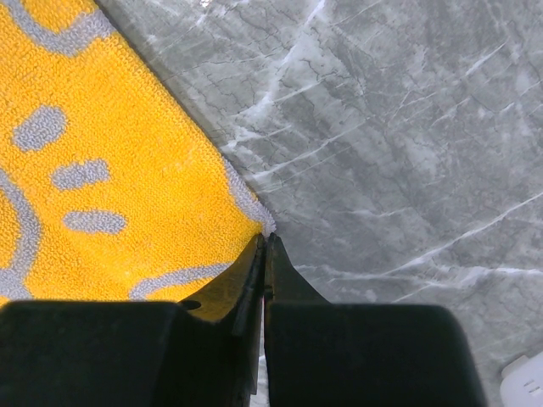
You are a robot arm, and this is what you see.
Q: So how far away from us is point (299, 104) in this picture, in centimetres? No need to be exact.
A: 13
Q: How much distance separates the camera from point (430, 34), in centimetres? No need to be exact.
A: 12
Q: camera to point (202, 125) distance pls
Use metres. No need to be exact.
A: 0.13
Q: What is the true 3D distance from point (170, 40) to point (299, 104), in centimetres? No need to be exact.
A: 5
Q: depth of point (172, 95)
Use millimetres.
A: 123
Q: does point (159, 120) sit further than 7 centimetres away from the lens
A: Yes
